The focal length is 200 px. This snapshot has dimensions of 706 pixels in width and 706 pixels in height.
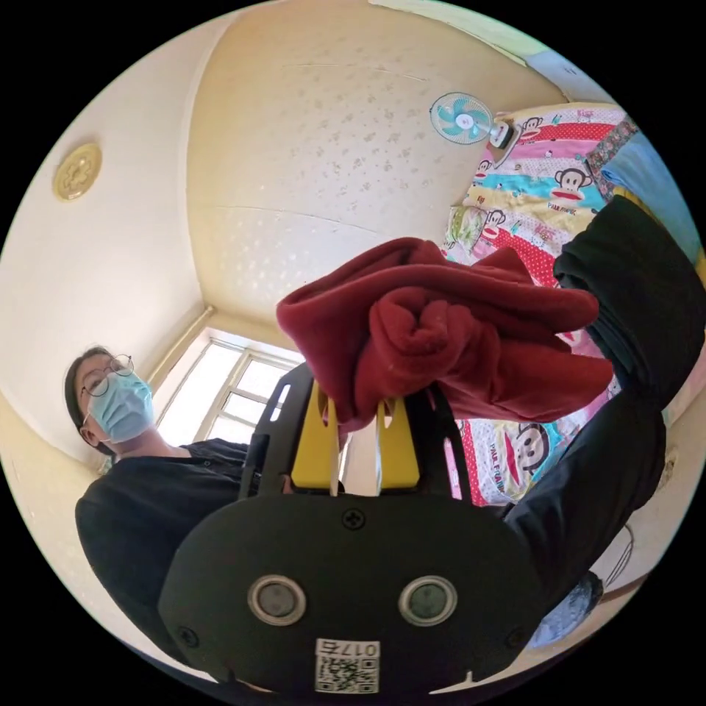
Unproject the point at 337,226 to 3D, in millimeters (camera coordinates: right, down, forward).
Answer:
(-112, -1077, 1442)

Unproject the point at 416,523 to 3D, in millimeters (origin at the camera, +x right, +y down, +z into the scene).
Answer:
(17, 42, 42)

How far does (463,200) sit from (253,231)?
5.757 feet

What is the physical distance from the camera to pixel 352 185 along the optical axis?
46.54 inches

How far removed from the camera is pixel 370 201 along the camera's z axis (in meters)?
1.253

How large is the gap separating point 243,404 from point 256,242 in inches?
63.45

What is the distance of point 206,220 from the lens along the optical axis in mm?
1425

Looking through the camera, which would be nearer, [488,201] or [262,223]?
[488,201]

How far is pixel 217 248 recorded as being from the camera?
65.54 inches

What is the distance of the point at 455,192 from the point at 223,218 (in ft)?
6.499

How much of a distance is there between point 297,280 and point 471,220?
156.3 centimetres

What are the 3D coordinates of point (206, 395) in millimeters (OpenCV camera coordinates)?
(-1605, 375, 1924)

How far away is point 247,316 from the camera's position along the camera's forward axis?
233.5cm

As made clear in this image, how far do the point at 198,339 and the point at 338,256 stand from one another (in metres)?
1.930

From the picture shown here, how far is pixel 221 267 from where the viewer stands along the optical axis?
1.842 metres

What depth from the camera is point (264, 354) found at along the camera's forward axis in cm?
234.0

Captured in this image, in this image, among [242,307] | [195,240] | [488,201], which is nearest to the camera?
[488,201]

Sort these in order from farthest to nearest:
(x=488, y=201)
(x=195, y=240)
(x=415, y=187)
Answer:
(x=195, y=240) → (x=415, y=187) → (x=488, y=201)

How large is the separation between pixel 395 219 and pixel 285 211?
0.888 m

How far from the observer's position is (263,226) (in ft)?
4.881

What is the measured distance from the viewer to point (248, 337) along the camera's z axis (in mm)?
2213

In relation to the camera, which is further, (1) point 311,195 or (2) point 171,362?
(2) point 171,362

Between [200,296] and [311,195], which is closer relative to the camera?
[311,195]
